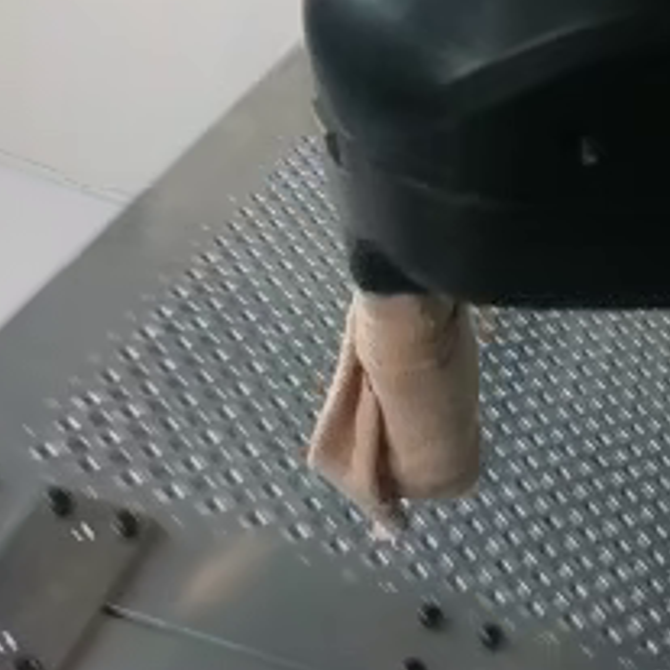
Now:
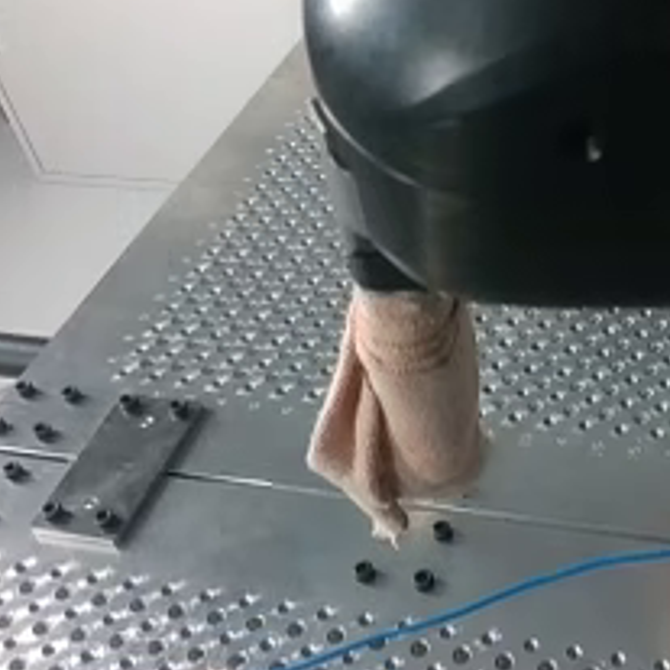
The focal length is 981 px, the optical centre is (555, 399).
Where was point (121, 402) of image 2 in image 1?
[49, 498]
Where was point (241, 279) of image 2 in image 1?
[201, 357]
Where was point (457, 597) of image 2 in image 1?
out of view
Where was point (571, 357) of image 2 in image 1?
[590, 545]
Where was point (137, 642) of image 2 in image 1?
out of view
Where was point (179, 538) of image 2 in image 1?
out of view
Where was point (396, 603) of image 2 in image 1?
out of view
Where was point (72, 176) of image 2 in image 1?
out of view
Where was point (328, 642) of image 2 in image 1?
out of view
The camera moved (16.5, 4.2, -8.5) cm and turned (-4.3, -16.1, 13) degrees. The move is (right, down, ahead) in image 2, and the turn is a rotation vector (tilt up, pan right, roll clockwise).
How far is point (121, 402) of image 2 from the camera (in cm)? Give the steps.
Match in image 1: (49, 498)
Lens distortion: small
With the camera's turn undone = (49, 498) rotated by (4.3, 16.1, -13) degrees = (384, 489)
Disparity in x = 384 - 121 = 263 px
Pixels from centre = 384 - 555 = -171 px
Depth = (focal length · move right - pixels from centre · move ahead) / disparity = (981 · 16.5 - (-171) · (-8.5)) / 263 = (16186.5 - 1453.5) / 263 = 14733 / 263 = 56.0 cm
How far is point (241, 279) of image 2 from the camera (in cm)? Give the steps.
Match in image 1: (201, 357)
Lens distortion: small
With the camera's turn undone = (201, 357) rotated by (4.3, 16.1, -13) degrees = (480, 334)
Disparity in x = 480 - 241 = 239 px
Pixels from centre = 480 - 555 = -75 px
Depth = (focal length · move right - pixels from centre · move ahead) / disparity = (981 · 16.5 - (-75) · (-8.5)) / 239 = (16186.5 - 637.5) / 239 = 15549 / 239 = 65.1 cm
